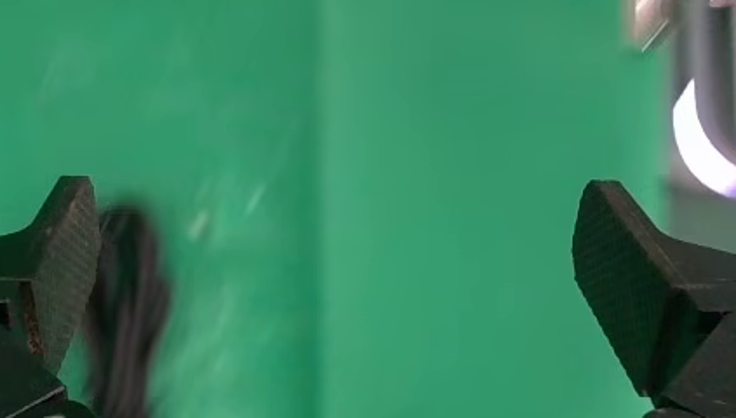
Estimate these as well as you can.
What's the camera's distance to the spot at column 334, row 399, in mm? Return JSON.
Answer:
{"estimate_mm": 334}
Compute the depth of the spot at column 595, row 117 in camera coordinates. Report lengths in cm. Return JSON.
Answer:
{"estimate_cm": 32.5}
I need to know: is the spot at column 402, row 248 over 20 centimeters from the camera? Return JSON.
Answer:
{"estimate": true}
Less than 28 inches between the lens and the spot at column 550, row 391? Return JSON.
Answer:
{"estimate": true}
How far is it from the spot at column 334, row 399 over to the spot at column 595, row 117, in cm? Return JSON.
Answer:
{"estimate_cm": 16.3}
